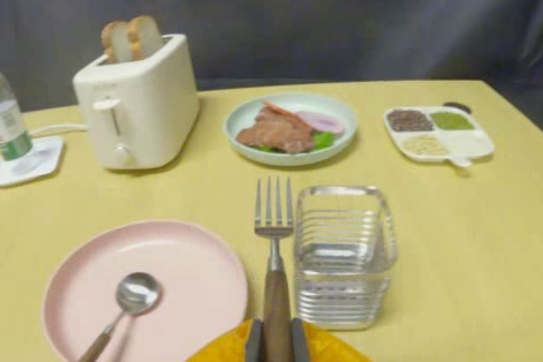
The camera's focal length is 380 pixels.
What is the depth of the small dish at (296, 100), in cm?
59.5
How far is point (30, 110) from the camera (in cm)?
84.8
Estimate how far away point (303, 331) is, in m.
0.127
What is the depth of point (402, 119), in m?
0.586
